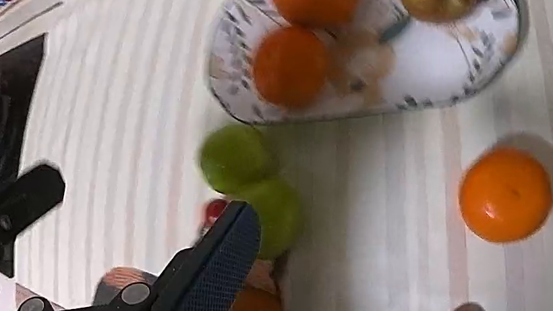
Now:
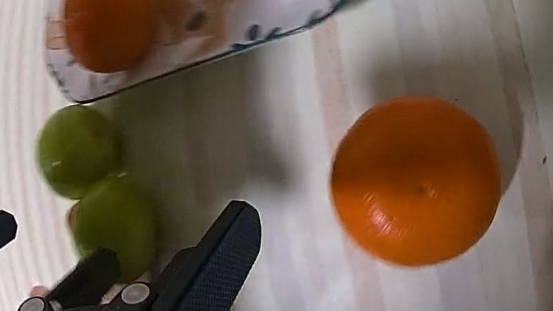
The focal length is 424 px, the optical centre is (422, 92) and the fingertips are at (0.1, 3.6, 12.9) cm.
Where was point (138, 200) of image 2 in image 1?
[291, 200]
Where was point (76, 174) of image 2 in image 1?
[234, 175]
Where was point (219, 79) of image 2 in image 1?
[367, 126]
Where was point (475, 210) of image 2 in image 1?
[532, 221]
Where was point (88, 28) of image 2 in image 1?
[282, 73]
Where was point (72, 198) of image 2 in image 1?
[221, 192]
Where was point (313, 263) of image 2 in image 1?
[422, 255]
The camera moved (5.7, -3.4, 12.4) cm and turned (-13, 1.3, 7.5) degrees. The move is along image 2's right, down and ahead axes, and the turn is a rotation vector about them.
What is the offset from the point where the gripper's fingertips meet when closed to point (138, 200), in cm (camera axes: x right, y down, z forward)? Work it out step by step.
In image 1: (291, 200)
Lens distortion: too large to triangulate
Depth by eye ≈ 18.5 cm
Right of the camera ≈ -15.3 cm
Down from the camera ≈ 5.8 cm
Offset = (right, down, depth) - fingertips = (-15.3, 5.8, 18.5) - (0.1, 3.6, 12.9) = (-15.4, 2.2, 5.6) cm
Between the fingers? no
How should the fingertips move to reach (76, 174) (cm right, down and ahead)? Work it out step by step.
In image 1: (234, 175)
Lens distortion: too large to triangulate
Depth by eye ≈ 17.8 cm
Right of the camera ≈ -19.8 cm
Down from the camera ≈ 4.7 cm
Offset = (right, down, depth) - fingertips = (-19.8, 4.7, 17.8) - (0.1, 3.6, 12.9) = (-19.9, 1.1, 4.9) cm
Between the fingers? no
